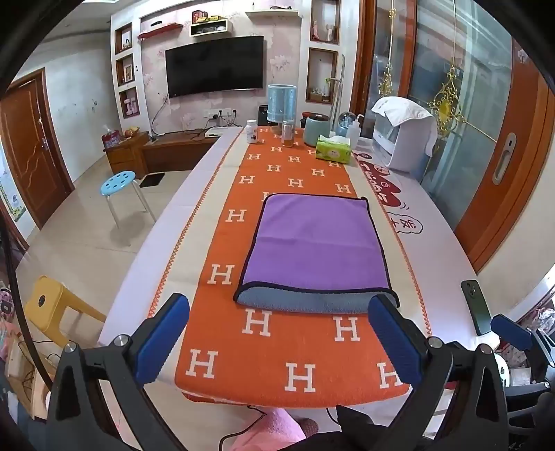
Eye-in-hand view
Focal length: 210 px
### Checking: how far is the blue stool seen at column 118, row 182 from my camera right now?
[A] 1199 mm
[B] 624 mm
A

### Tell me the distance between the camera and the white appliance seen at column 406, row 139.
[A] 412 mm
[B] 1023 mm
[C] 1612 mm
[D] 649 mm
D

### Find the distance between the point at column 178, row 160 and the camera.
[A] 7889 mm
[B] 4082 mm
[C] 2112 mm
C

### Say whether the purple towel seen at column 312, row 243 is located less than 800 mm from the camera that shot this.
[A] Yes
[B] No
A

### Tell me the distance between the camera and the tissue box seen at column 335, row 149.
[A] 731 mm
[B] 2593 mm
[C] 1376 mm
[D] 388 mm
A

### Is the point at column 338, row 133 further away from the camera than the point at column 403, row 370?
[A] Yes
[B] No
A

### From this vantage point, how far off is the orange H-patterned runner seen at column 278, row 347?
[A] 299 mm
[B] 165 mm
A

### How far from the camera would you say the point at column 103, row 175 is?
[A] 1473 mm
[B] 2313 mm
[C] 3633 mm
B

